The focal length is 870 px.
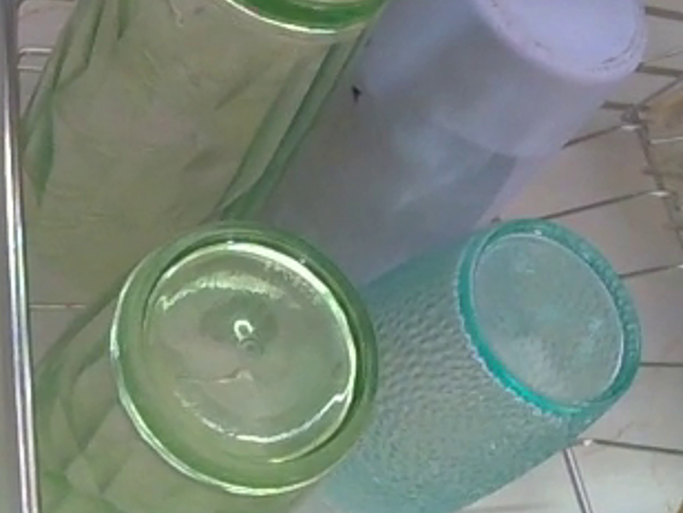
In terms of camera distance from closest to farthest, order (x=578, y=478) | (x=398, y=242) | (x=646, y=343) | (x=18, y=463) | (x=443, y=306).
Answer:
(x=18, y=463), (x=443, y=306), (x=398, y=242), (x=578, y=478), (x=646, y=343)

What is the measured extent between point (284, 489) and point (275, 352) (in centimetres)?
2.9

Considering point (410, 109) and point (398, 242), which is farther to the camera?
point (398, 242)

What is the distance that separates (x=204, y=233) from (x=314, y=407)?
1.82 inches

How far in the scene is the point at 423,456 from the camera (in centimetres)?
23.3

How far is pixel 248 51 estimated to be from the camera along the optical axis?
0.183 metres

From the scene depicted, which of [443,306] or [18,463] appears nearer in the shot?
[18,463]

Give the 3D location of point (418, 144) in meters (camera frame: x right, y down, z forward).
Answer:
(0.021, -0.031, 0.240)

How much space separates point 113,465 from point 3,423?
0.107 metres

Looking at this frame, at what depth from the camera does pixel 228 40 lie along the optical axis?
0.592 feet

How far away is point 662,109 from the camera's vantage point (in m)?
0.458

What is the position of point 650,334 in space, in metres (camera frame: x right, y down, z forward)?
(0.139, 0.035, 0.410)

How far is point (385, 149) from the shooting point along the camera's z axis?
9.73 inches

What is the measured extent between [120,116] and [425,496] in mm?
135

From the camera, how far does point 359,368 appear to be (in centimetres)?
20.0

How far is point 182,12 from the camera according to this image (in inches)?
7.07

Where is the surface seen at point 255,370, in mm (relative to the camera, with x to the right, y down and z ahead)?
(-19, 24, 187)

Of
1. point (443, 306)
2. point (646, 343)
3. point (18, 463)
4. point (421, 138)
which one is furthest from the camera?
point (646, 343)

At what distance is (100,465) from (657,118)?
37.1cm

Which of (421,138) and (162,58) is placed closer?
(162,58)

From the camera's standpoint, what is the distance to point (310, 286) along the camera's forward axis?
20.2 cm

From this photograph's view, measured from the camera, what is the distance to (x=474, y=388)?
8.41 inches

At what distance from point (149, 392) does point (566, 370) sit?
10.3 centimetres
